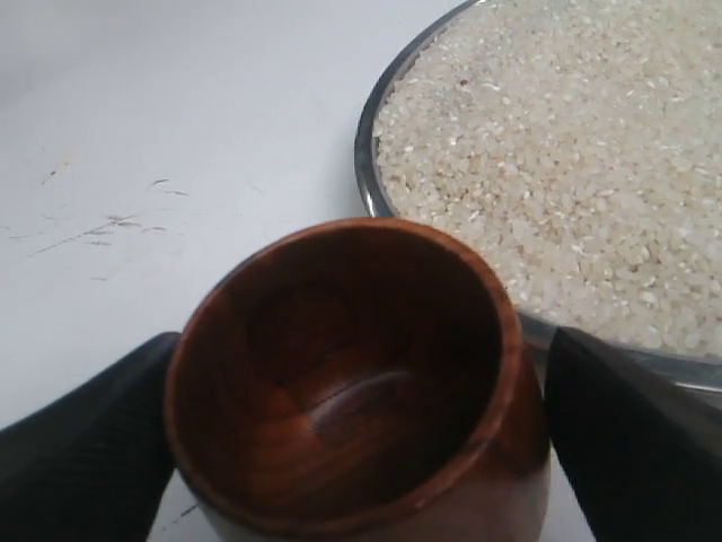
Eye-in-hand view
How far do you reckon the spot at pixel x=616, y=35 is from the spot at pixel x=236, y=150 (meters)? Answer in JSON. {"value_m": 0.190}
How far apart are the spot at pixel x=509, y=165 and the spot at pixel x=263, y=59 in real space, point to point (meters)? Answer in JSON. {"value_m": 0.241}
Depth of the spot at pixel x=404, y=35 from the viewer (meters)? Answer in JSON. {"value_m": 0.340}
depth from camera for the spot at pixel x=616, y=35
In meters, please. Answer in JSON. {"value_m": 0.212}
